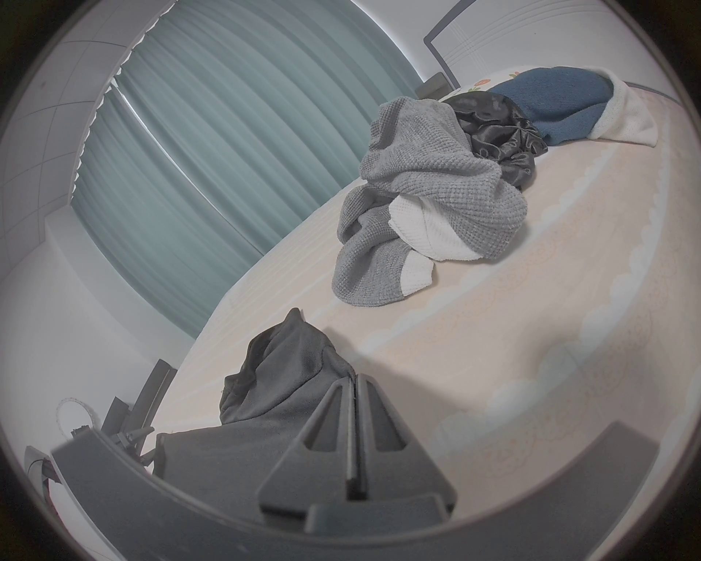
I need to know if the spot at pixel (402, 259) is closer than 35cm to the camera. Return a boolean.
True
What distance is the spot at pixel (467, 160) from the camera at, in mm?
95
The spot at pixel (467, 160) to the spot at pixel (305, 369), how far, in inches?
7
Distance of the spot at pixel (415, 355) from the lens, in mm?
106
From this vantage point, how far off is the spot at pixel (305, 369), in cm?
14
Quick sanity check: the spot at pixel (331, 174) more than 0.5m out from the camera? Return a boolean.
True
